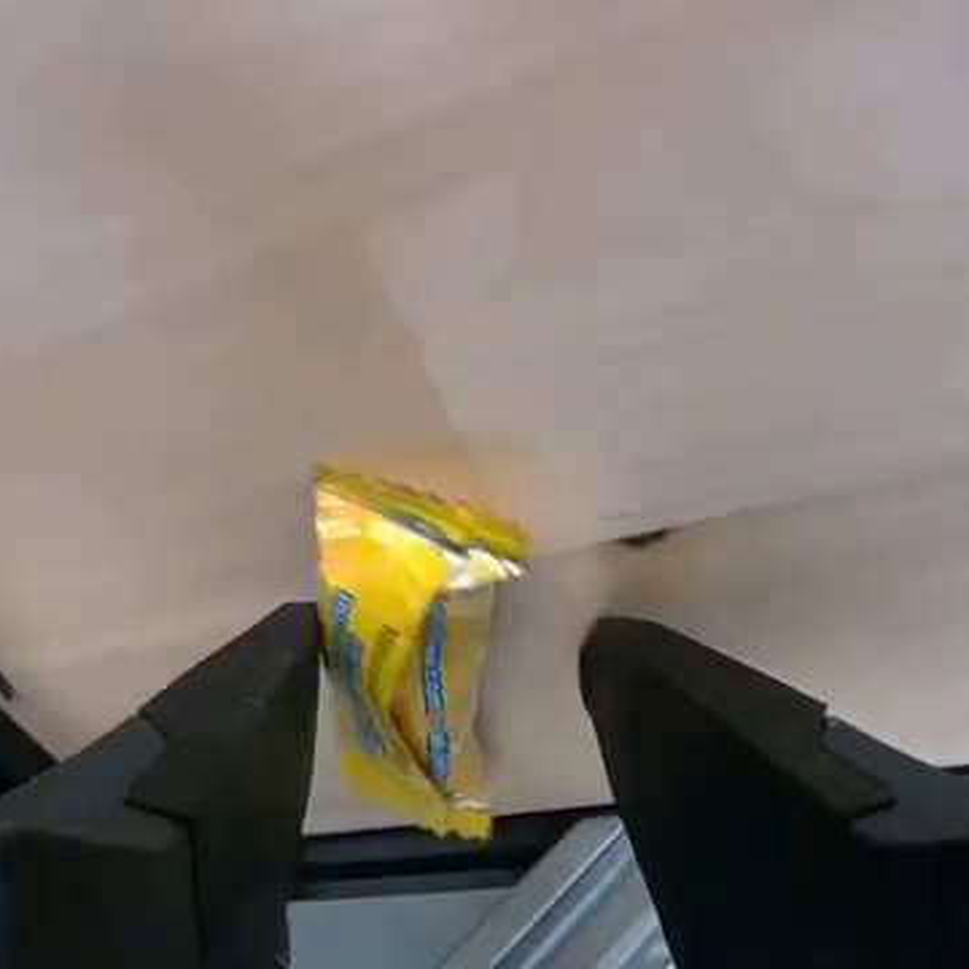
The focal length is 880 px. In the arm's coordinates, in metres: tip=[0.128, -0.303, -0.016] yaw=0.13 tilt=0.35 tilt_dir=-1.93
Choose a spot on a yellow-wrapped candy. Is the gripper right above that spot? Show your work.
Yellow-wrapped candy: pixel (415, 553)
Where the gripper would land: (468, 644)
Error right in the picture ≈ -0.006 m
Error up in the picture ≈ 0.020 m
Picture right, in the arm's axes = (cos(yaw), sin(yaw)) = (cos(0.13), sin(0.13)) = (0.992, 0.130)
Picture up, in the arm's axes = (-sin(yaw), cos(yaw)) = (-0.130, 0.992)
Move = error right × picture right + error up × picture up = -0.006 × (0.992, 0.130) + 0.020 × (-0.130, 0.992) = (-0.009, 0.019) m
Goal = tip + move = (0.128, -0.303) + (-0.009, 0.019) = (0.119, -0.284) m
Distance to move = √((-0.009)² + 0.019²) = 0.021 m
Lined up (within 0.02 m)? 0.021 ≥ 0.02, so no
